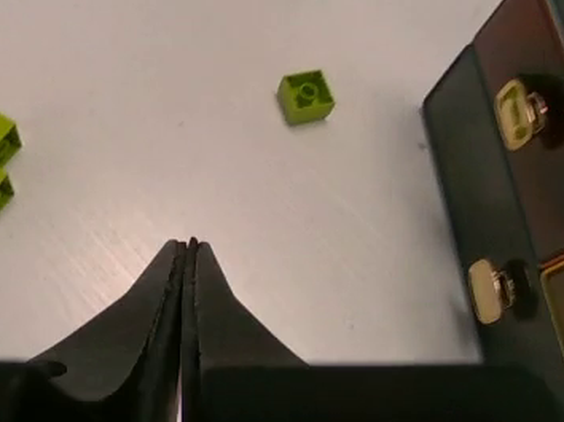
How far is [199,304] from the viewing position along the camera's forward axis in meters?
0.103

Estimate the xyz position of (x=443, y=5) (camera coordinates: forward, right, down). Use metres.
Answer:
(0.563, 0.142, -0.182)

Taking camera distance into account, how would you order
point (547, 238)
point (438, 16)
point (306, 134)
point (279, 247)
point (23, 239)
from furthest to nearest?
point (438, 16) → point (306, 134) → point (279, 247) → point (23, 239) → point (547, 238)

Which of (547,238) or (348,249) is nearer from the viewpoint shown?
(547,238)

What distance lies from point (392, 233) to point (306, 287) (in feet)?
0.259

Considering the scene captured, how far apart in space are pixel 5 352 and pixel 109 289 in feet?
0.241

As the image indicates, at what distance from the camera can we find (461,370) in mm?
35

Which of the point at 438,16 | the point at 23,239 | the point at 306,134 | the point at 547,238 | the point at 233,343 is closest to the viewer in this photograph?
the point at 233,343

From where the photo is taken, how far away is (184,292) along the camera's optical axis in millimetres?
111

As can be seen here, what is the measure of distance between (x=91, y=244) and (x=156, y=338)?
1.099 ft

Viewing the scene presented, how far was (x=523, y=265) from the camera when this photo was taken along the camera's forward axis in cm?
39.3

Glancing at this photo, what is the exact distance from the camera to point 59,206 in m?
0.410

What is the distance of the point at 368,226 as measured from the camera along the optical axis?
0.459m

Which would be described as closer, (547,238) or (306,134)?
(547,238)

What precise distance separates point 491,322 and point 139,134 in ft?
0.875

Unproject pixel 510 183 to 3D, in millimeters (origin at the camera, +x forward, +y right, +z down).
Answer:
(402, 140, -17)

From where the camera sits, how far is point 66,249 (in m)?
0.400

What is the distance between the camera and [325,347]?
0.416 meters

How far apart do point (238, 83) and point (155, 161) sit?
0.311 feet

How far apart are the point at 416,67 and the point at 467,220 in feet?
0.488

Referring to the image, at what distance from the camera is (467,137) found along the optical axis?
0.446m

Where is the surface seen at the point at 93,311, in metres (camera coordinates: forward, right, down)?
(0.389, -0.120, 0.064)

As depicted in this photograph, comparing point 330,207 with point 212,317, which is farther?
point 330,207
